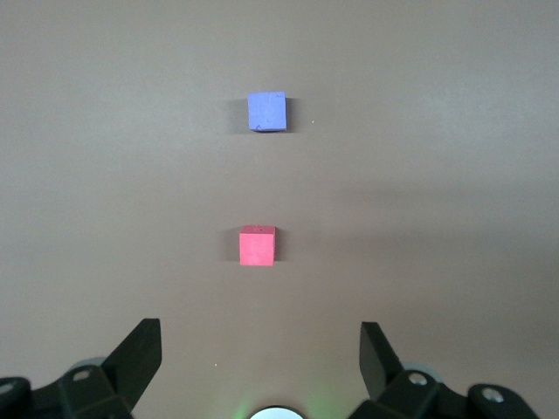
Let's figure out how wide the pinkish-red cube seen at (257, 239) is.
I'd say 6.2 centimetres.
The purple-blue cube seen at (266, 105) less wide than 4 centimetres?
No
